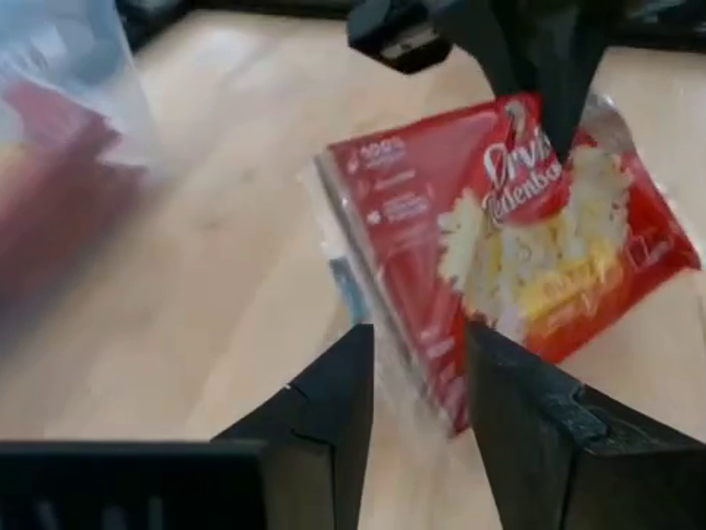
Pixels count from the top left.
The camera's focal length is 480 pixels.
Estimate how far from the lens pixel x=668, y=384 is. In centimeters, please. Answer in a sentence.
The depth at pixel x=668, y=384 is 21.7 centimeters.
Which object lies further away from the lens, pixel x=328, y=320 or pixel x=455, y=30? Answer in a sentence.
When pixel x=328, y=320 and pixel x=455, y=30 are compared by camera distance, the farther is pixel x=328, y=320.
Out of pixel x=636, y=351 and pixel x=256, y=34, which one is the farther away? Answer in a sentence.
Given pixel x=636, y=351 and pixel x=256, y=34, the farther one from the lens is pixel x=256, y=34.
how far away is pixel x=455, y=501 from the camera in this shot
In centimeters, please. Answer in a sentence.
From the look of it, pixel x=455, y=501 is 19.3 centimeters from the camera.
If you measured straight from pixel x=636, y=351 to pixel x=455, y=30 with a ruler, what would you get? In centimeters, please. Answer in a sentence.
distance from pixel x=636, y=351 to pixel x=455, y=30 is roughly 17.7 centimeters
